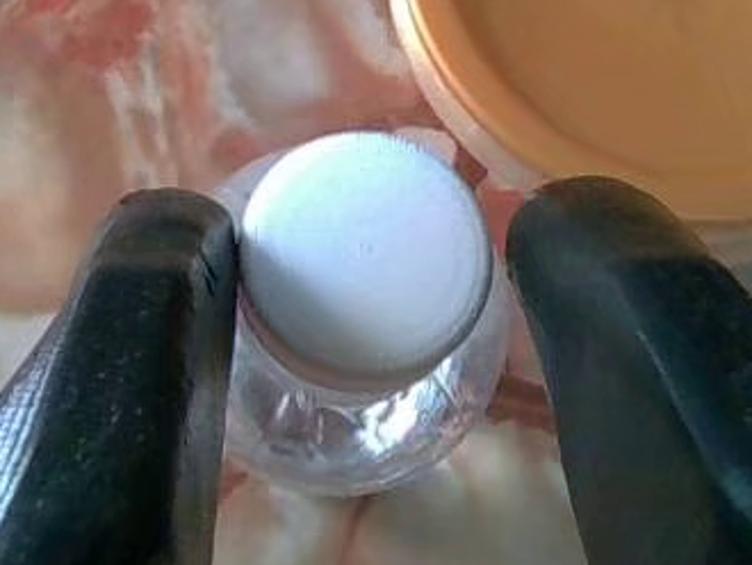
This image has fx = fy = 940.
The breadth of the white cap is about 26mm.
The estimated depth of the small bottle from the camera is 97mm.
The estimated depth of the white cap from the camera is 98mm.
